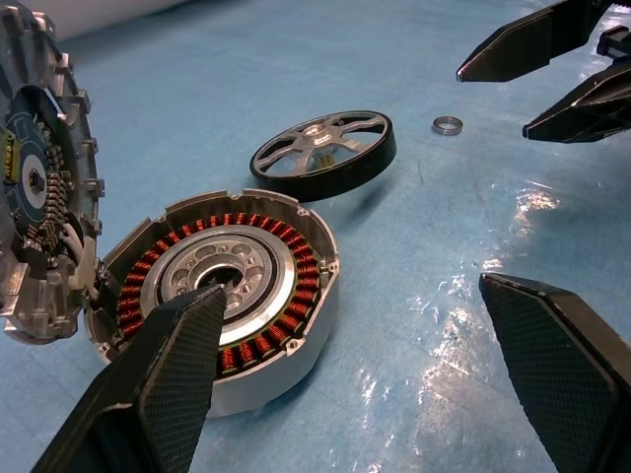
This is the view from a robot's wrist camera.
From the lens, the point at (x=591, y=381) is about 6.3 cm away.
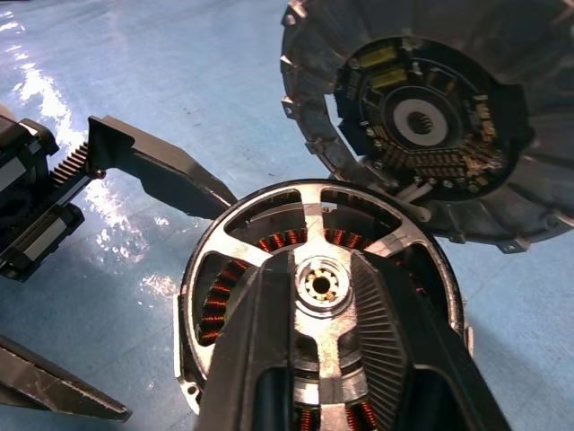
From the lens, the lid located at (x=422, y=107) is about 9.9 cm away.
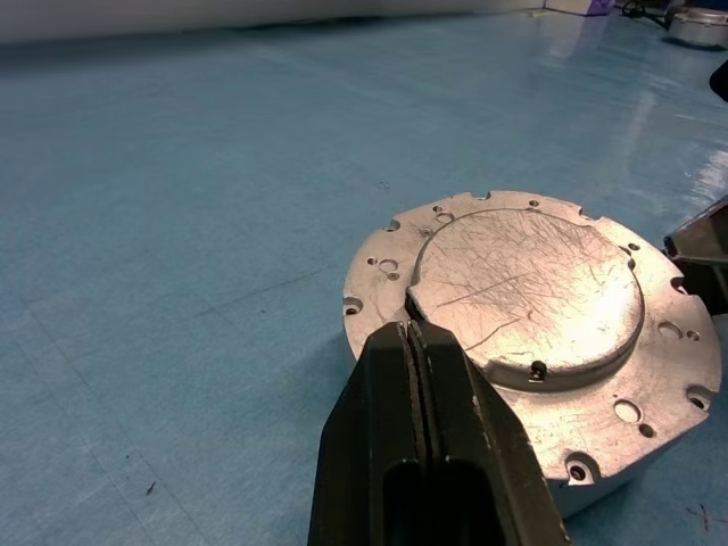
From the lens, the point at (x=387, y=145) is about 28.5 cm away.
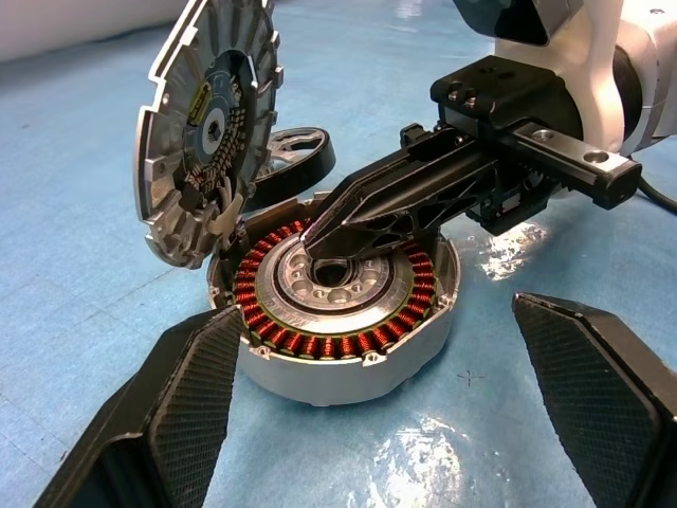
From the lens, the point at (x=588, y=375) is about 7.5 cm away.
